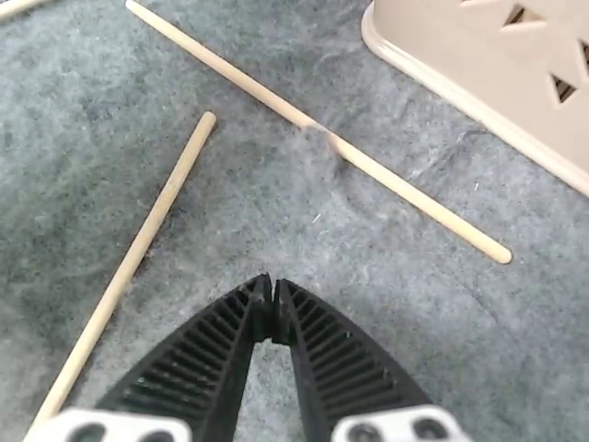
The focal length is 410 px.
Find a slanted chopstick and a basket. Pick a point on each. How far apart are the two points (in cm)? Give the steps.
Slanted chopstick: pixel (130, 267), depth ≈ 15.6 cm
Basket: pixel (460, 69), depth ≈ 15.9 cm
Offset in the image plane ≈ 14.6 cm
Depth offset = 15.9 - 15.6 = 0.3 cm
Total distance = √(offset in the image plane² + depth offset²) = √(14.6² + 0.3²) = 14.6 cm
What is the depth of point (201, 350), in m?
0.095
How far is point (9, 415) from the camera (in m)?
0.140
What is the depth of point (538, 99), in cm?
14.5
